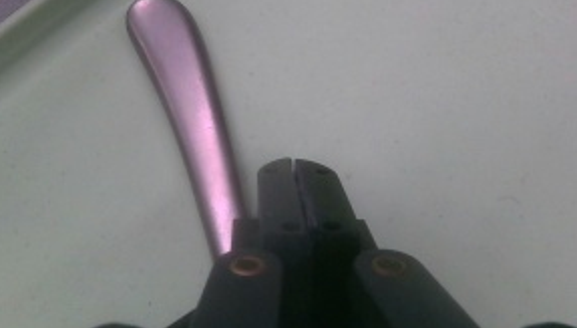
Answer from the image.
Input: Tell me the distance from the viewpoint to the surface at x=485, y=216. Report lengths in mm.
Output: 121
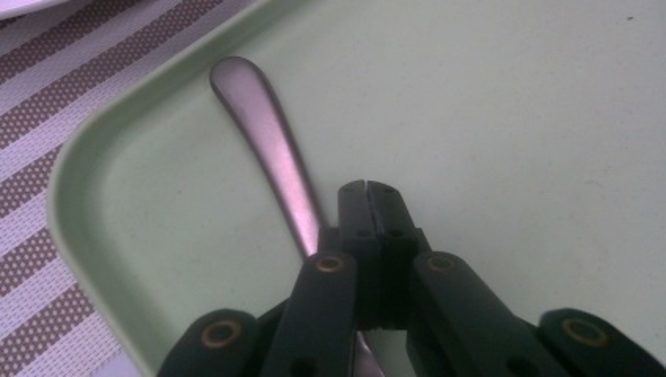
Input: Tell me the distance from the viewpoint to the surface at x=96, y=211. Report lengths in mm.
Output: 111
